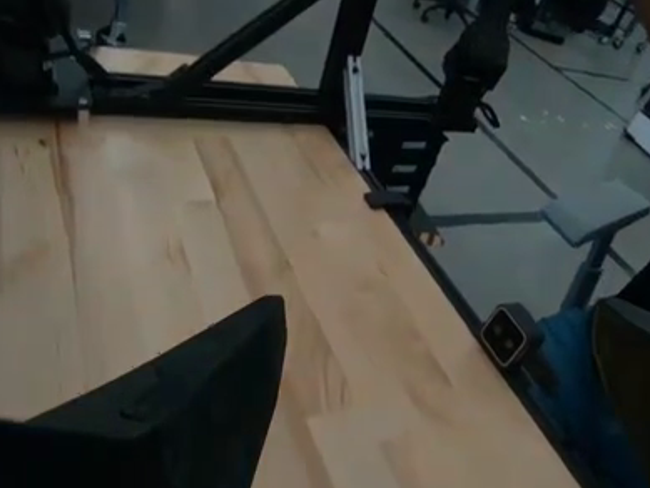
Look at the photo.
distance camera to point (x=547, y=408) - 0.467 m.
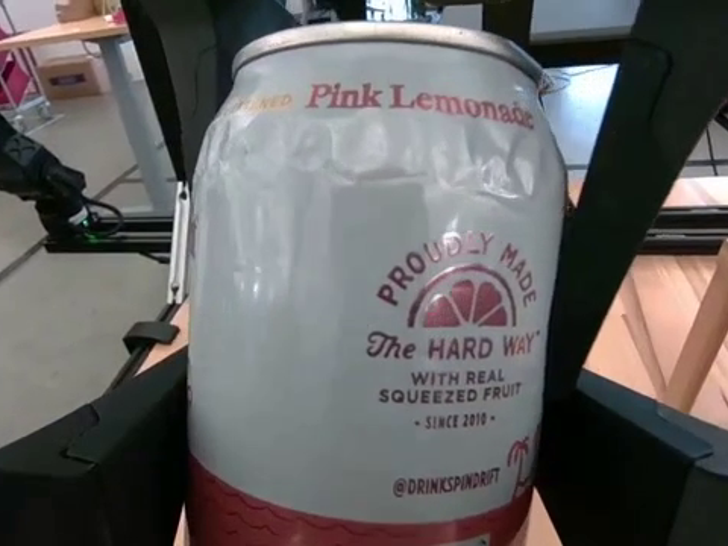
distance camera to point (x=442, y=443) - 0.066 m.
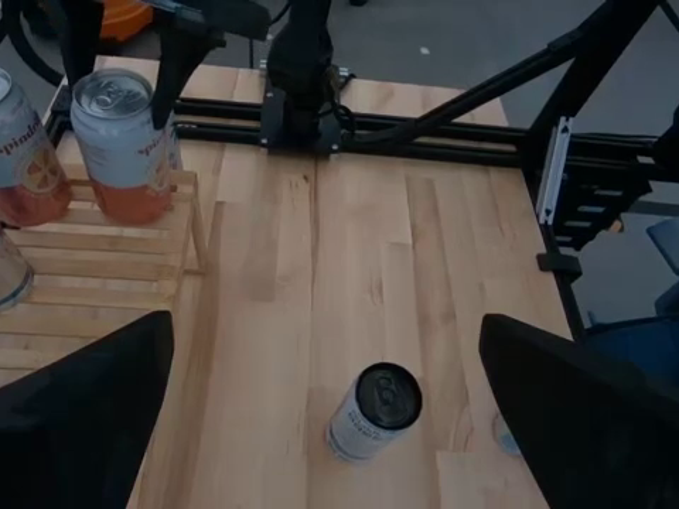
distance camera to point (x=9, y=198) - 0.338 m.
